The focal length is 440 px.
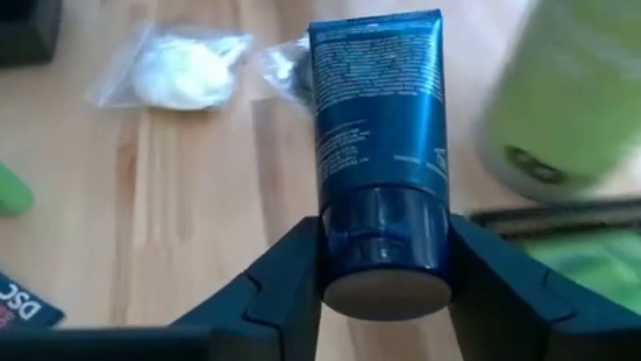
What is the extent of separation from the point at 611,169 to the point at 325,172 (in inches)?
9.92

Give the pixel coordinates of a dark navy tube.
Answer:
(377, 115)

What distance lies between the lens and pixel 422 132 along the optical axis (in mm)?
93

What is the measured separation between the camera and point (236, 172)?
12.87 inches

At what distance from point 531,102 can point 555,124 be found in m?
0.02

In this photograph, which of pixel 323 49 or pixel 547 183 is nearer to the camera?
pixel 323 49

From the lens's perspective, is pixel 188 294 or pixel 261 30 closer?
pixel 188 294

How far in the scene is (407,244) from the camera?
84 millimetres

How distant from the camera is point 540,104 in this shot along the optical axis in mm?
250

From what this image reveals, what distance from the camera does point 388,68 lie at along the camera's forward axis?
97mm

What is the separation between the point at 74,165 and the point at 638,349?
1.176ft

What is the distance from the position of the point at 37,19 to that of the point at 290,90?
198mm

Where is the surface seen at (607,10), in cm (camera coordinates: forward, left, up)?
(18.8, -13.1, 7.7)

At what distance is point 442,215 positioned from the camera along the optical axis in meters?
0.09

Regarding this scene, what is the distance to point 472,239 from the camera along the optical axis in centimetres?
8.8

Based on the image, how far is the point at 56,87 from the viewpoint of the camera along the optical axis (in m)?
0.37

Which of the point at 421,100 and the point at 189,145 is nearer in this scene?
the point at 421,100

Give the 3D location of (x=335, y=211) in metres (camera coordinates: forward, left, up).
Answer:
(0.091, -0.003, -0.006)
